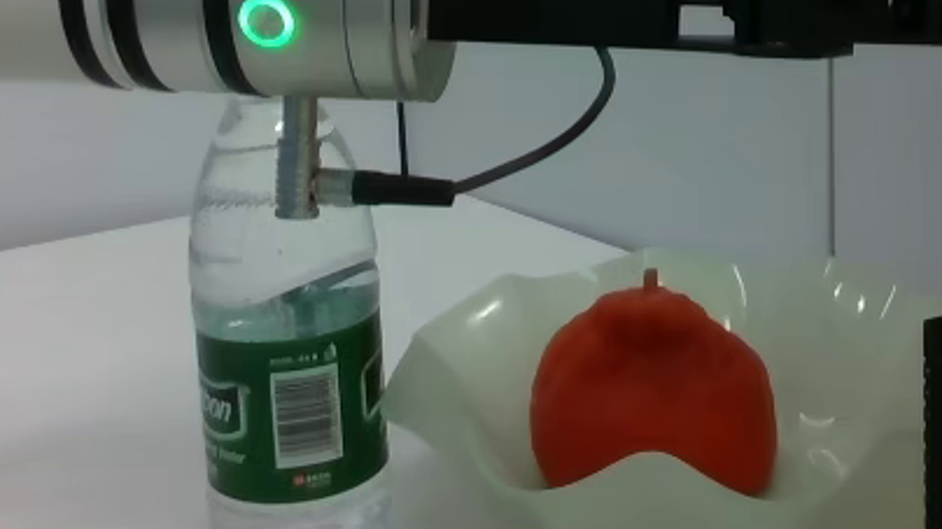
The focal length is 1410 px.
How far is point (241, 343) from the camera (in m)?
0.44
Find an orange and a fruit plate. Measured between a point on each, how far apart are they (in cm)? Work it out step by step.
Orange: pixel (651, 388), depth ≈ 47.4 cm
Fruit plate: pixel (474, 388), depth ≈ 51.9 cm
Gap in the image plane ≈ 6.3 cm
Depth gap = 51.9 − 47.4 = 4.5 cm
Total distance = √(gap in the image plane² + depth gap²) = √(6.3² + 4.5²) = 7.7 cm
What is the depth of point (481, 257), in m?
0.80
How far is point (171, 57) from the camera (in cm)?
34.1
